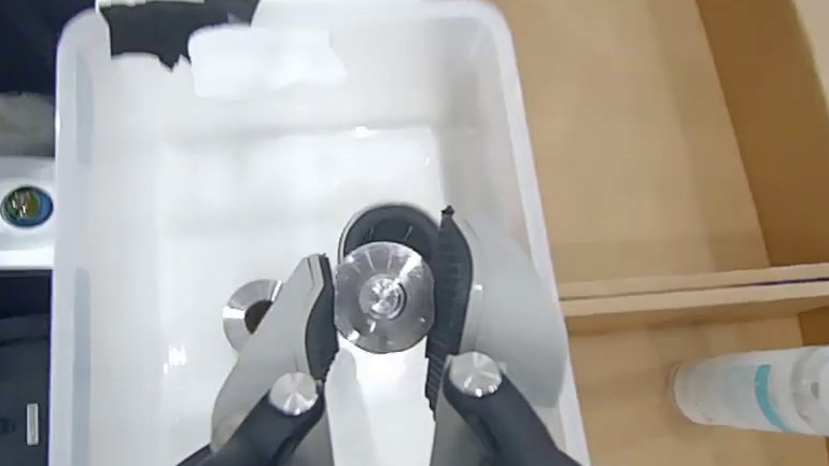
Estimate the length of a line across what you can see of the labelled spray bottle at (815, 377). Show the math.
True size ≈ 3.9 cm
Opposite edges: (815, 346), (815, 435)
Size in pixels = 435 - 346 = 89 px
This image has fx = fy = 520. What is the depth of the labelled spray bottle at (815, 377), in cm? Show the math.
Depth = focal length · true size / size in pixels = 520 · 3.9 / 89 = 22.8 cm
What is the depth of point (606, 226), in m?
0.324
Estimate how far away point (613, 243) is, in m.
0.321
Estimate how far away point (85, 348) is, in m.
0.192
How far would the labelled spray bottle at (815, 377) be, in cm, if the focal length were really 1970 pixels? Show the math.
Depth = focal length · true size / size in pixels = 1970 · 3.9 / 89 = 86.3 cm
